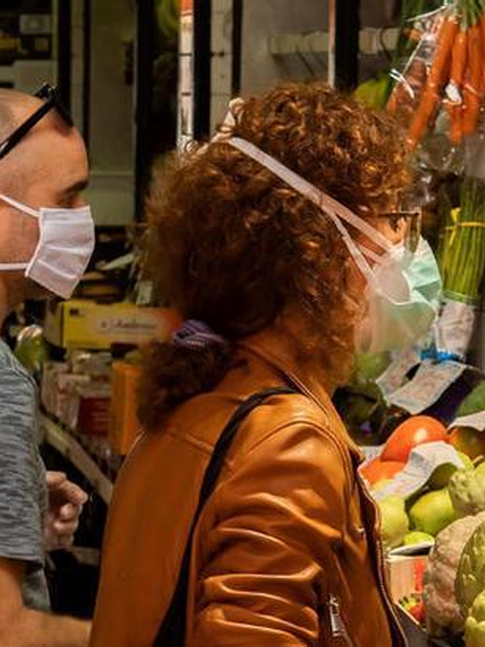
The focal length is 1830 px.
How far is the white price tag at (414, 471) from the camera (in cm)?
401.6
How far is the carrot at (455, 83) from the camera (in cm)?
478.9
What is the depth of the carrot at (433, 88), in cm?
482.4
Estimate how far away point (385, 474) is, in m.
4.285
